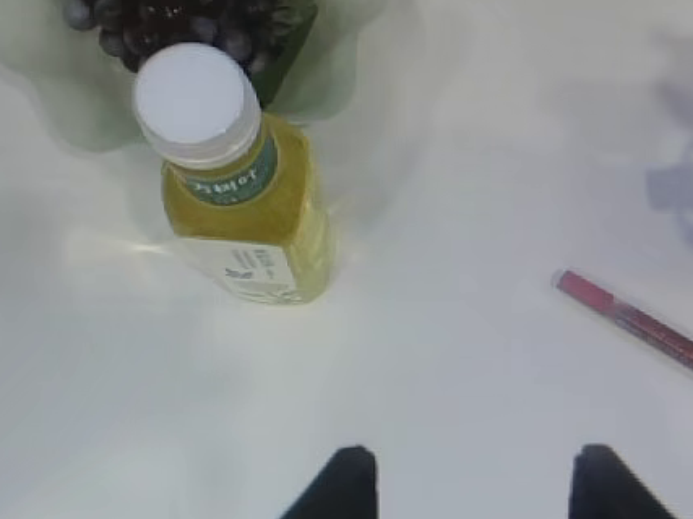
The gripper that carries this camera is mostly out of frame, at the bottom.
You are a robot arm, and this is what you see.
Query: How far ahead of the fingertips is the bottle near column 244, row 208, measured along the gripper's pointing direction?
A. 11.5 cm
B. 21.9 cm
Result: B
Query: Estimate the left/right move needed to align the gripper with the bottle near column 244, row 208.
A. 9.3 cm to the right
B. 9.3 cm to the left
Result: B
